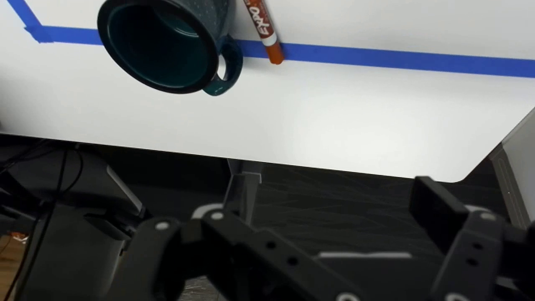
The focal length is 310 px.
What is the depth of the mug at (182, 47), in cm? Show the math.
True size ≈ 12.5 cm
Edges: (105, 47), (239, 47)
Size in the image = 239 - 105 = 134 px
Distance = focal length · true size / size in the image = 310 · 12.5 / 134 = 28.9 cm
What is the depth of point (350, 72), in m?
0.361
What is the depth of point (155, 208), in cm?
122.3
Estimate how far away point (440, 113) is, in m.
0.393
